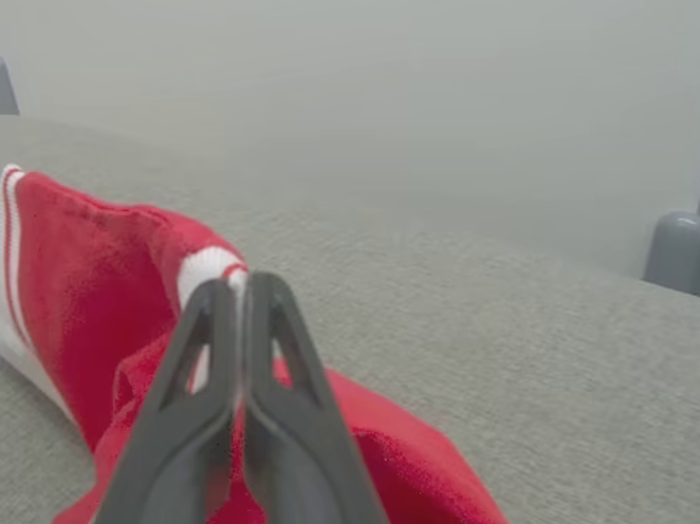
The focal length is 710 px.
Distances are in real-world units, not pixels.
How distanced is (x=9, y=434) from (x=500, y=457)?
6.62 inches

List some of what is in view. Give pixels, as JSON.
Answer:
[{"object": "garment", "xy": [111, 290]}]

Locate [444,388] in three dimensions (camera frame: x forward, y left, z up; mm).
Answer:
(268, -33, -46)

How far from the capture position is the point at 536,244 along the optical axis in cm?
70.3

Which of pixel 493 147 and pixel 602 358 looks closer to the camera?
pixel 602 358

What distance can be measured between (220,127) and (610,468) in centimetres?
69.1

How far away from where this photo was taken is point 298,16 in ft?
2.328

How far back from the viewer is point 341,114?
745mm

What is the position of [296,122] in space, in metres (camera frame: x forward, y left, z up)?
(0.784, 0.061, 0.155)

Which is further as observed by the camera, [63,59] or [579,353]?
[63,59]

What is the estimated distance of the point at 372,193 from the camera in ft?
2.534

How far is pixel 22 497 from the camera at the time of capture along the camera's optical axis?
218 millimetres

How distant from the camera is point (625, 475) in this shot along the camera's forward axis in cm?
24.0

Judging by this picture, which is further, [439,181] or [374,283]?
[439,181]

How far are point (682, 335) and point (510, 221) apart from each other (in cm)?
40.2

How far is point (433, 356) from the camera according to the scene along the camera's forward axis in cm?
28.3

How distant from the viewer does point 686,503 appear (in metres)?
0.232

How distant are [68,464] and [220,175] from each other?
0.238m
